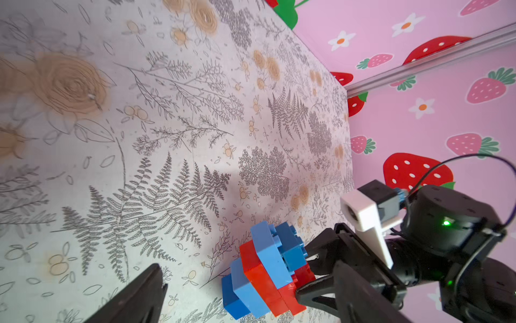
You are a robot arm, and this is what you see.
- the heart at pixel (265, 268) ahead of fingertips along the tool axis: 5.3 cm
- the heart at pixel (265, 268) L-R distance from jaws: right: 1.4 cm
